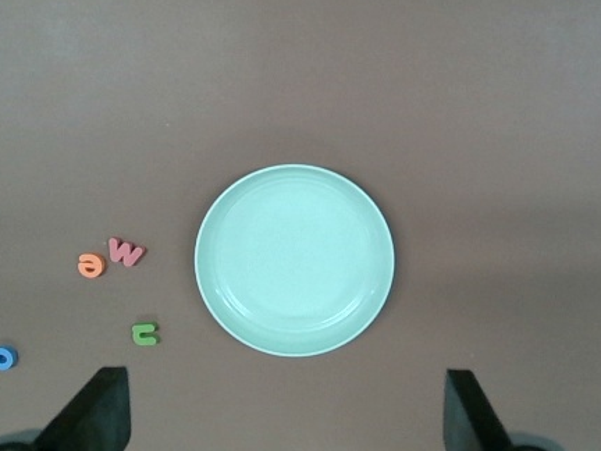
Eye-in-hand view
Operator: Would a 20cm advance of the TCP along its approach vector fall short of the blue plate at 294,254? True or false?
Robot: true
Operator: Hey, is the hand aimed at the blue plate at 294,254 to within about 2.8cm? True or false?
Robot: false
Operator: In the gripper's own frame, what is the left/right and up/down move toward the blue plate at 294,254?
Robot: 2.0cm to the left, then 5.6cm down
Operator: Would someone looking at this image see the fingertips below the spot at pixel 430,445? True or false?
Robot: false
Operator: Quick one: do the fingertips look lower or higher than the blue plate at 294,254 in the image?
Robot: lower
